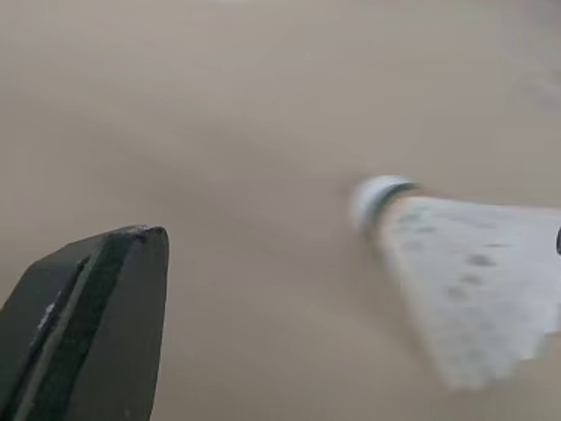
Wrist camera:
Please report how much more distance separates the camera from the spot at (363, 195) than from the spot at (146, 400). ~134 mm.
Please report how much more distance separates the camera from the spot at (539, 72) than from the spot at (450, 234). ~127 mm.
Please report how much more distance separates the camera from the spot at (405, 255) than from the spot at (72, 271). ~118 mm.
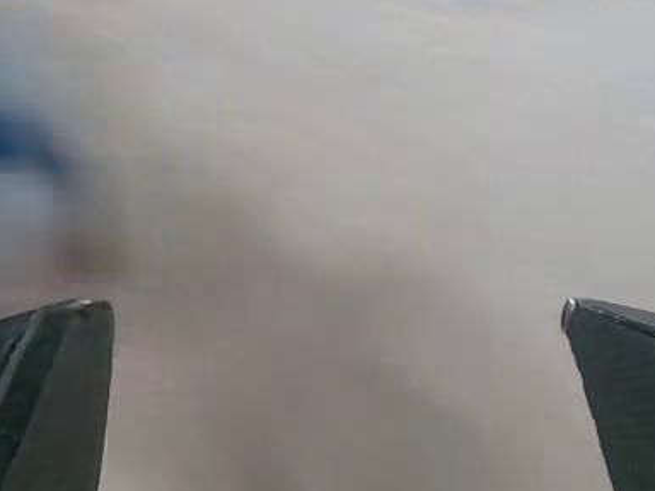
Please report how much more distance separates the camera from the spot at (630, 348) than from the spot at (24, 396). ~25 mm.
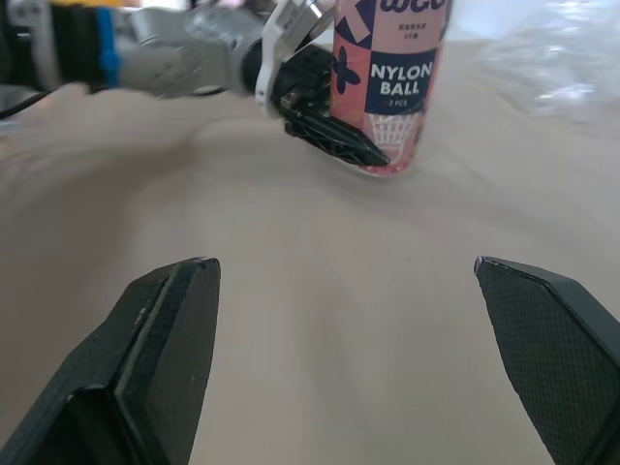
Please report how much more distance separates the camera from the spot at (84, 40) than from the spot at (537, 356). ~195 mm.
